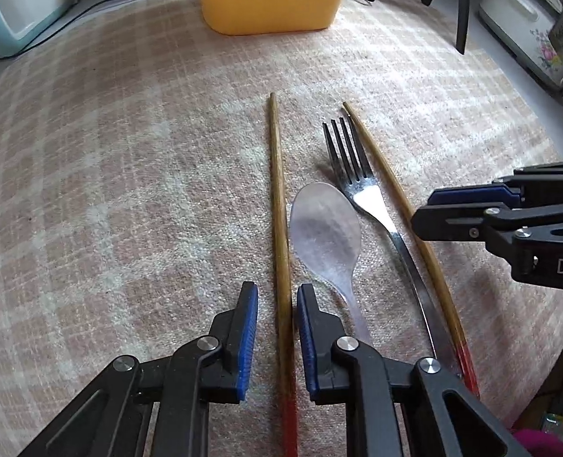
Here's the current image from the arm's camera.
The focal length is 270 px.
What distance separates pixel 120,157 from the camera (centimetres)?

approx. 14.1 cm

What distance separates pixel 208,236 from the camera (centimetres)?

approx. 13.5 cm

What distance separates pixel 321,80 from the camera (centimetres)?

approx. 17.9 cm

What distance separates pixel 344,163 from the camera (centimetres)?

approx. 15.3 cm

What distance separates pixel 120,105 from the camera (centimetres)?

approx. 15.3 cm

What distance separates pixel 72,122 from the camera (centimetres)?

approx. 14.5 cm

